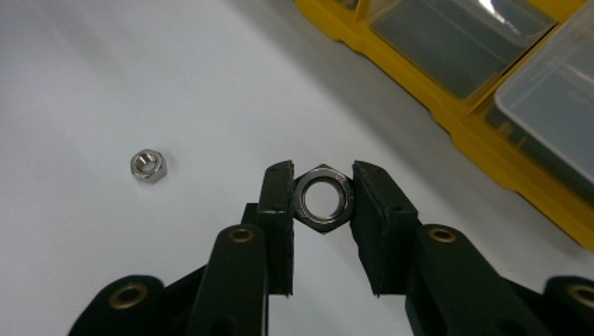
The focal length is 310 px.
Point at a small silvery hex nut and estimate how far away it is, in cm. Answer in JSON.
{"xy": [147, 163], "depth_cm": 21.8}
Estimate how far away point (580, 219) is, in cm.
20.1
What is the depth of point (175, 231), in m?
0.20
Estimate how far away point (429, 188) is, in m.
0.23
